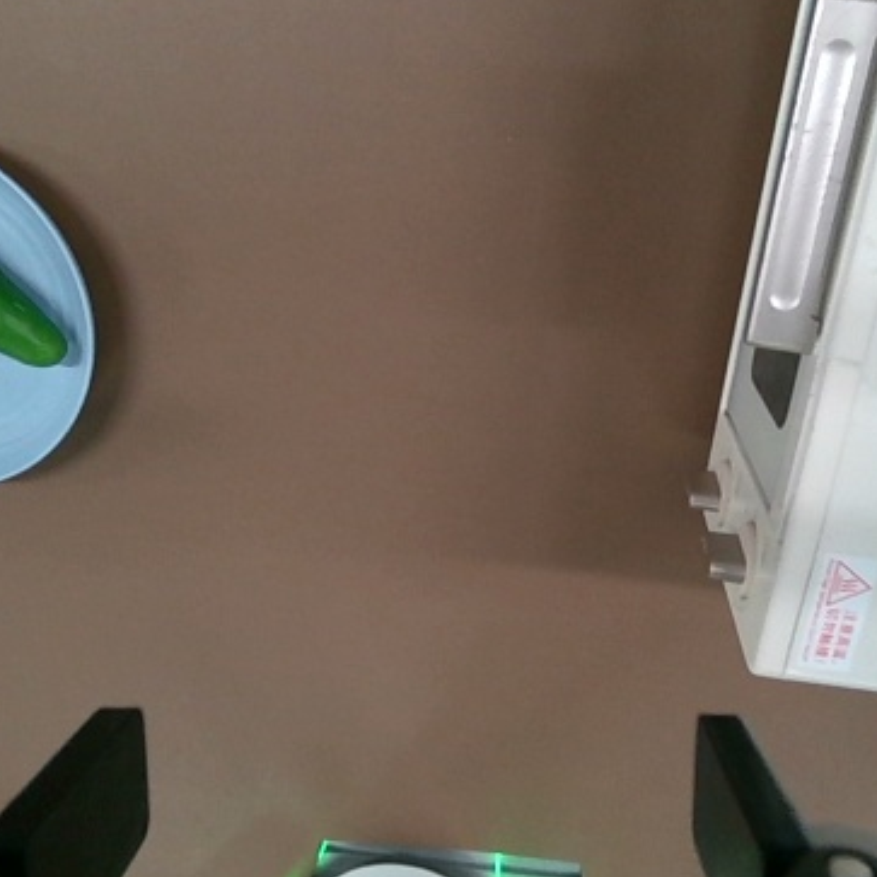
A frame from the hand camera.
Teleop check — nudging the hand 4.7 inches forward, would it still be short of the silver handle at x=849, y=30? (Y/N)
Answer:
Y
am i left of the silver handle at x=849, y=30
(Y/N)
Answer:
Y
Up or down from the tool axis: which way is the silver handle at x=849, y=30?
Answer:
up
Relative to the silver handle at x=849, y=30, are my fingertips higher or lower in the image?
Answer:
lower
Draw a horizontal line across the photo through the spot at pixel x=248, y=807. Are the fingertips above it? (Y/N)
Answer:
Y
